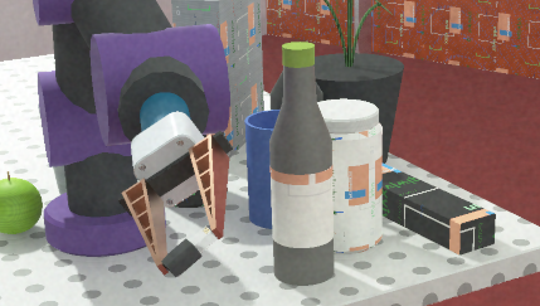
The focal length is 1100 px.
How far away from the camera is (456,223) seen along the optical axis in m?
1.12

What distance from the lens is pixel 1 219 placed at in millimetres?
1187

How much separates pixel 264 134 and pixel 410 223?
0.18 meters

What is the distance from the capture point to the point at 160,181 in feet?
2.70

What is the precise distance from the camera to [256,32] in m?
1.50

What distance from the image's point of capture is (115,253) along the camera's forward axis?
1.15m

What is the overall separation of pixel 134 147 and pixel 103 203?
324mm

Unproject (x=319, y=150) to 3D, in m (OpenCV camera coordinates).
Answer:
(0.046, -0.002, 1.029)

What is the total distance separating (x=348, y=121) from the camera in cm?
108.6

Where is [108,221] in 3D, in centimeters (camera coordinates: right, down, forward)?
(-16.7, 7.1, 115.2)

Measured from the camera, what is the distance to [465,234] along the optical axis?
111.8 cm

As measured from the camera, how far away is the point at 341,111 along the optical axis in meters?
1.11

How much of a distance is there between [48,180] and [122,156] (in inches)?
9.91

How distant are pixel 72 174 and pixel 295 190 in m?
0.26
